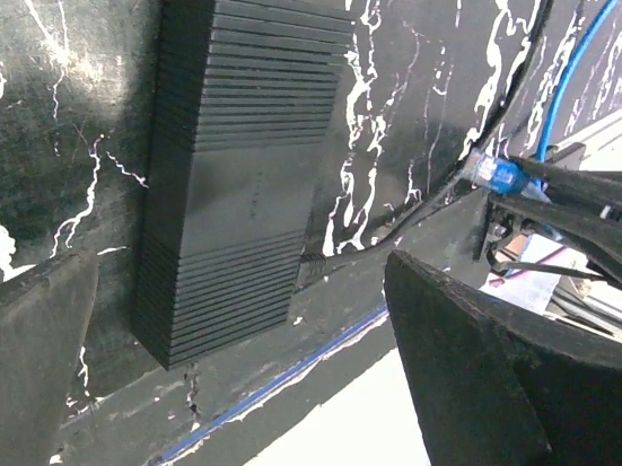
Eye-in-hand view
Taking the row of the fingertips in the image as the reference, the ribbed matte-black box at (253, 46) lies above it.
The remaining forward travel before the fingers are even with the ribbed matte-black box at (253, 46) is 54 millimeters.
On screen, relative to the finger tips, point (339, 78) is higher.
